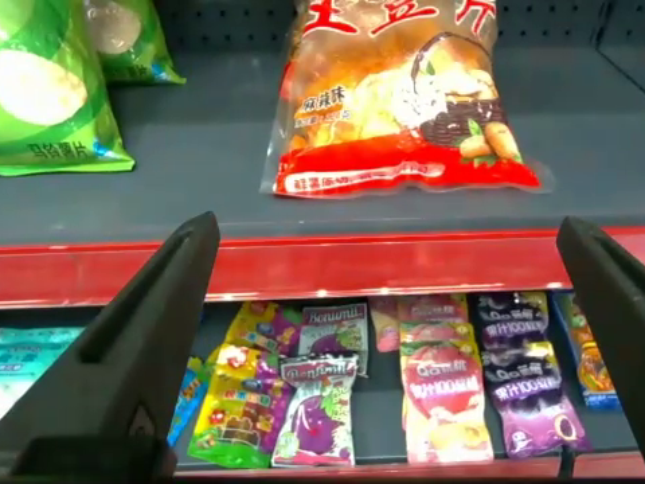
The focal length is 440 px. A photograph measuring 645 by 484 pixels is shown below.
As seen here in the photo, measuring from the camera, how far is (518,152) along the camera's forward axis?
281 millimetres

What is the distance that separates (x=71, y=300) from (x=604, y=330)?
0.301 meters

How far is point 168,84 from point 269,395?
1.331 ft

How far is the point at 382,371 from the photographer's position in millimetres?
630

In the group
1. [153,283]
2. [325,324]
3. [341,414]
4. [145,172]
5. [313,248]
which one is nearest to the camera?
[153,283]

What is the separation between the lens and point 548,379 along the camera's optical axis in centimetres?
59.5

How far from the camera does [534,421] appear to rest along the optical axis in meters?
0.560

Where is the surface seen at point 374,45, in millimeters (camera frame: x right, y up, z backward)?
(34, 129, -289)

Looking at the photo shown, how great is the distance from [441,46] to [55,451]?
0.283m

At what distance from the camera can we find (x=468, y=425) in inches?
22.26

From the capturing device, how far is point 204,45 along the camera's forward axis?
0.496 metres

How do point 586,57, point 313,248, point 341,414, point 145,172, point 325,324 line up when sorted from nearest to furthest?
point 313,248, point 145,172, point 586,57, point 341,414, point 325,324

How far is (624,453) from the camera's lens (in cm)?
53.3

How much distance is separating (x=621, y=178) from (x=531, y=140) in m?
0.069

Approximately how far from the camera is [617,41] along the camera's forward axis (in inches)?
18.02

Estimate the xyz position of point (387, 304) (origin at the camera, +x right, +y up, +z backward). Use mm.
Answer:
(106, -102, -705)

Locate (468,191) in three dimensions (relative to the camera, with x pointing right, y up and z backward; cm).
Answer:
(9.5, 3.3, -28.2)

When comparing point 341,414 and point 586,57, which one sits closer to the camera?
point 586,57

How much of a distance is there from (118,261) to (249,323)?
419 mm

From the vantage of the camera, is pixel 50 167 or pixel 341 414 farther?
pixel 341 414

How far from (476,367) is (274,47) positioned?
1.594 feet

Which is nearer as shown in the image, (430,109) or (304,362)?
(430,109)

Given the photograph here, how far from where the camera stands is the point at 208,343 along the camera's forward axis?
0.674 metres
